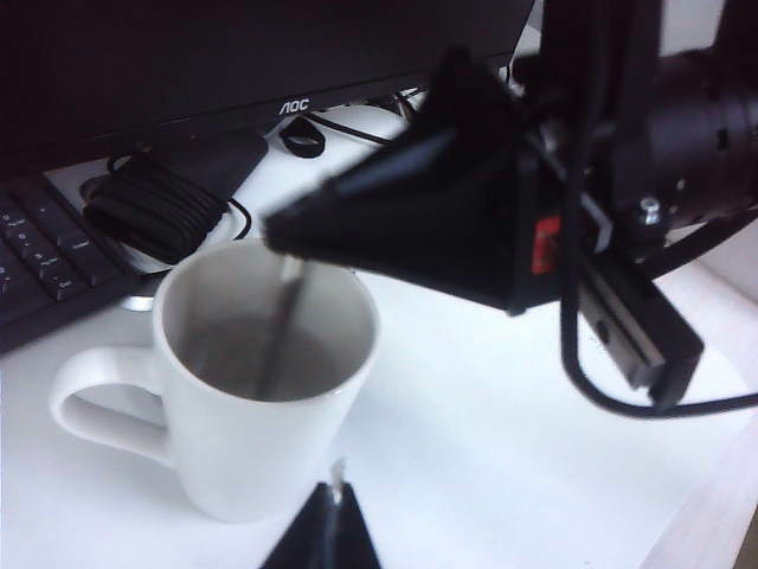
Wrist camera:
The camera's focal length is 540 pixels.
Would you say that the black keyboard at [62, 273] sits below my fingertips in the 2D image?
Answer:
No.
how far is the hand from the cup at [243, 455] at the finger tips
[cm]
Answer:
From the fingertips, the distance to the cup at [243, 455] comes to 11.7 cm.
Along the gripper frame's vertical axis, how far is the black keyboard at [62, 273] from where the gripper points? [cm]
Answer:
The up/down offset of the black keyboard at [62, 273] from the tool axis, in the end effector's frame, is 5.9 cm down.
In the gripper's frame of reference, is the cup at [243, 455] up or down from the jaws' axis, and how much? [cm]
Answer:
The TCP, moving up or down in gripper coordinates to center on the cup at [243, 455], needs to go 7.3 cm down.
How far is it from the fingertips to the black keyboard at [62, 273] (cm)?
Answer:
The black keyboard at [62, 273] is located 26.9 cm from the end effector's fingertips.
